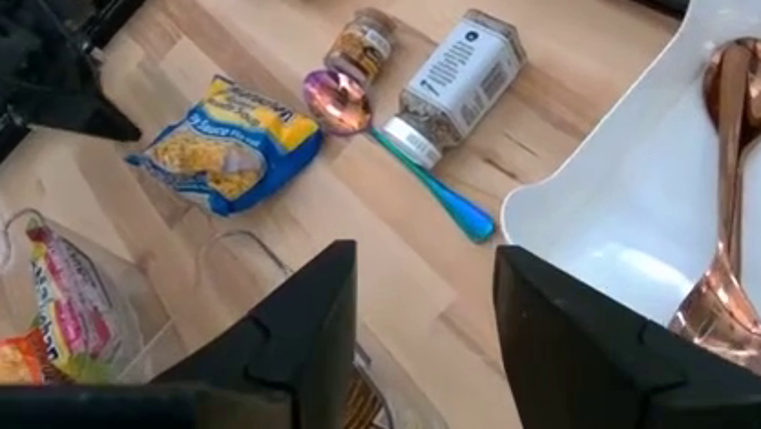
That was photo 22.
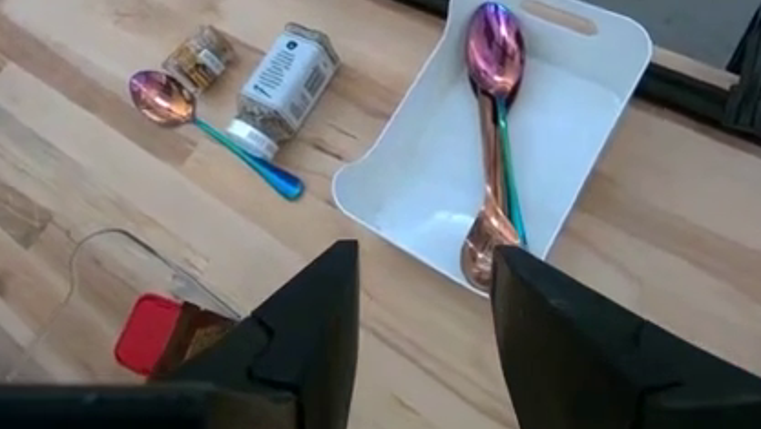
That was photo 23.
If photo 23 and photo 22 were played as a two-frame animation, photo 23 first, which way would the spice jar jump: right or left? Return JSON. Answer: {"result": "right"}
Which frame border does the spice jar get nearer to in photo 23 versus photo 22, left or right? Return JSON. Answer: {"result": "left"}
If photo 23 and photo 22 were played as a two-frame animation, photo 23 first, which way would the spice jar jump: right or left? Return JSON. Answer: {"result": "right"}
